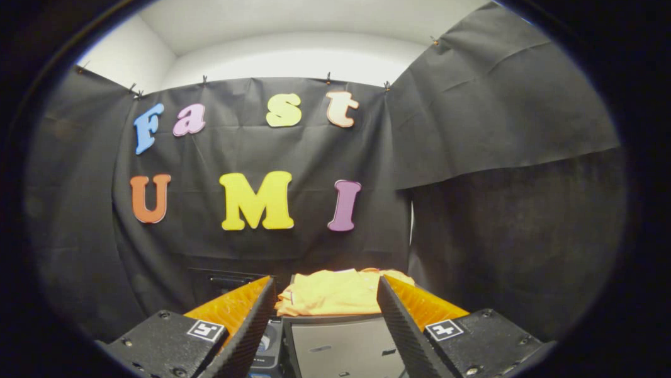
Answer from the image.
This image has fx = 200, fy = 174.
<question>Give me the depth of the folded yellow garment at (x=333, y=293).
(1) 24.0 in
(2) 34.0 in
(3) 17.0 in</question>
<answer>3</answer>
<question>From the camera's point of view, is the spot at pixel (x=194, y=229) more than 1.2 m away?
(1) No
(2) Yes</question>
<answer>1</answer>
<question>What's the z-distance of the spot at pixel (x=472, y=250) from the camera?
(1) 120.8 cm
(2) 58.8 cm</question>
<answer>2</answer>
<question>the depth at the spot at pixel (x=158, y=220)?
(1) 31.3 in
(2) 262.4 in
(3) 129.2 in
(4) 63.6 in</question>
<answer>1</answer>
